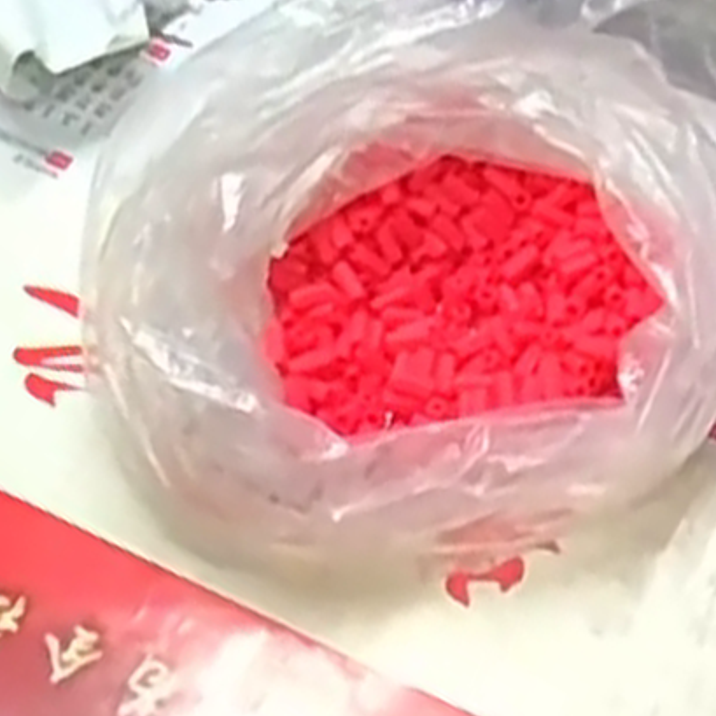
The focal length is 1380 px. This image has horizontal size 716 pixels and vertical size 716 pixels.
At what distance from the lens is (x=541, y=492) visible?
16.98 inches

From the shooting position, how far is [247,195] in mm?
464

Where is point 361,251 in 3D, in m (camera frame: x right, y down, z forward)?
(0.001, -0.038, 0.495)

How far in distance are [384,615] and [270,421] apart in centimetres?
7.7

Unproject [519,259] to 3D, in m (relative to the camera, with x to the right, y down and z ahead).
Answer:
(0.059, -0.036, 0.500)

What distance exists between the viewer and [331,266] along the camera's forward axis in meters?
0.493

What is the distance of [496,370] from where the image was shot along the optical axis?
47.5cm

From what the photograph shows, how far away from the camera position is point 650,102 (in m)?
0.487

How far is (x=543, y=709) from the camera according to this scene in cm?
41.8

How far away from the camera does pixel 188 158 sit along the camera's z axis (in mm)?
461

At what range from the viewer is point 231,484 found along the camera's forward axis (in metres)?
0.414

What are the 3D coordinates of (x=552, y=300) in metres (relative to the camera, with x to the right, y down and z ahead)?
(0.069, -0.021, 0.488)

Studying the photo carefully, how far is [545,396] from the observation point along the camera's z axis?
46.5cm

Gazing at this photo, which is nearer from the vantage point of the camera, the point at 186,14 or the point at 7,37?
the point at 7,37

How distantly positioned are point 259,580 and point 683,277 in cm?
17.1

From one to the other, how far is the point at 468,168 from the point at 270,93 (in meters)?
0.086

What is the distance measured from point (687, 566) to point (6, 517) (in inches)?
8.75

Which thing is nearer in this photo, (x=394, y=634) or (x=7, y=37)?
(x=394, y=634)

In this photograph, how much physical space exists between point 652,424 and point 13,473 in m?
0.211

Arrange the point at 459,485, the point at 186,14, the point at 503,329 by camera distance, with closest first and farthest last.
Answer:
the point at 459,485
the point at 503,329
the point at 186,14

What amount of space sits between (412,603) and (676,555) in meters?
0.088

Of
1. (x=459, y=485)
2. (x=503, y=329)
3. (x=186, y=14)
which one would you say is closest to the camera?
(x=459, y=485)

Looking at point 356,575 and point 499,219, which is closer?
point 356,575
